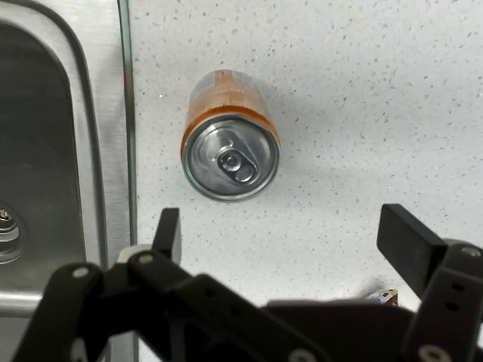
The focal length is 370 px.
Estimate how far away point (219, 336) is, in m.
0.081
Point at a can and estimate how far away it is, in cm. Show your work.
Position in the image: (230, 148)
Edge pixels: (184, 128), (279, 145)
Span in pixels = √((279 - 184)² + (145 - 128)²) = 97 px
True span ≈ 5.2 cm
Distance = focal length × true span / span in pixels = 370 × 5.2 / 97 = 19.8 cm
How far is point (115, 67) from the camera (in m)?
0.275
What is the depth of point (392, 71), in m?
0.282
